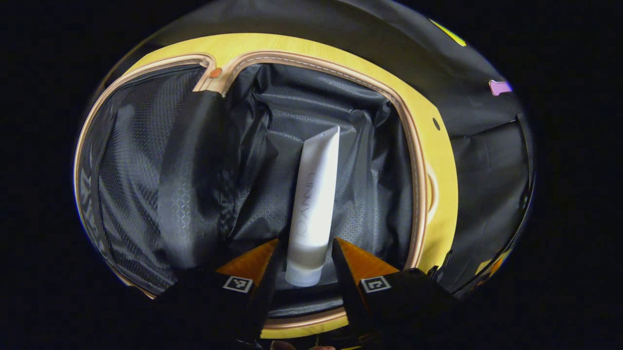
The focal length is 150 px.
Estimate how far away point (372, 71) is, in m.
0.265
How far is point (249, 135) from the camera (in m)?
0.140
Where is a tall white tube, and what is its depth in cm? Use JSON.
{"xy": [314, 195], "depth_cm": 12.5}
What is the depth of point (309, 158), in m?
0.140
